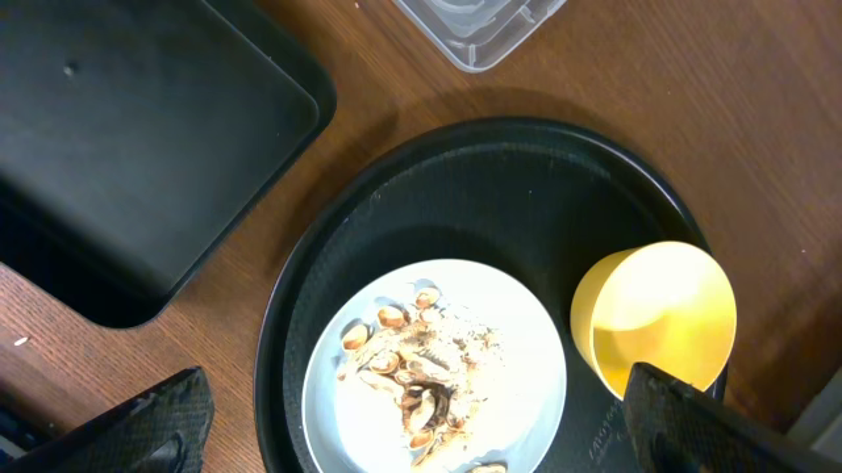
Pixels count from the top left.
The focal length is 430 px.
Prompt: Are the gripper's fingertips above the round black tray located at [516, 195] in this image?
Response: no

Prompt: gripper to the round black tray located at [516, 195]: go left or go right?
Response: right

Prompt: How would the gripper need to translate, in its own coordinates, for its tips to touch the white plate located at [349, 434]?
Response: 5.0 centimeters to the left, 18.1 centimeters down, 13.4 centimeters forward

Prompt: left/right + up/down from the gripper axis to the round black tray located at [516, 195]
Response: 7.0 centimeters to the right, 3.9 centimeters down

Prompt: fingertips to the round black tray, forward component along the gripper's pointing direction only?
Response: roughly 22.8 centimeters

